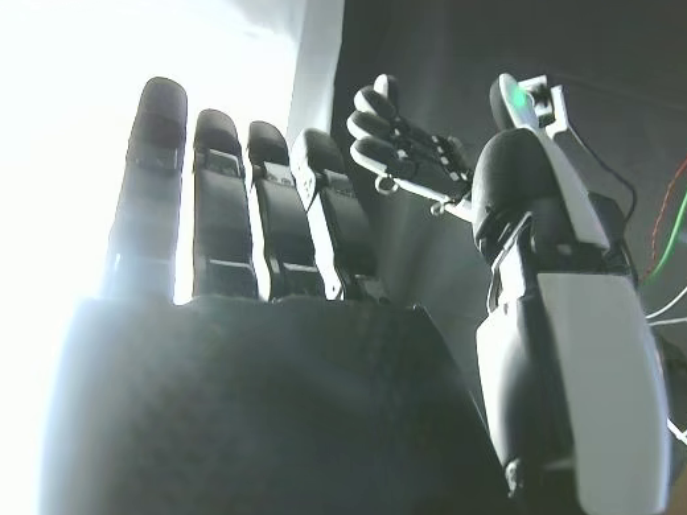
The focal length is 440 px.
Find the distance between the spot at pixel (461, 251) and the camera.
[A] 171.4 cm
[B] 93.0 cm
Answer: B
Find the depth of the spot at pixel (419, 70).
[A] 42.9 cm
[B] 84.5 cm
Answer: B
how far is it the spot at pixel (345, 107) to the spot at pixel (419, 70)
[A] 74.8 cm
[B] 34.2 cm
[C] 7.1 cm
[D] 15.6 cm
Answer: D
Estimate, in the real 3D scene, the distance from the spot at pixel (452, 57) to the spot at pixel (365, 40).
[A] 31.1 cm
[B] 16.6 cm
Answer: B
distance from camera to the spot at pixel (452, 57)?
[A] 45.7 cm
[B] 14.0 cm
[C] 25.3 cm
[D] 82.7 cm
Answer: D
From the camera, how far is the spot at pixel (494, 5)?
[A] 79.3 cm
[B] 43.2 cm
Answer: A
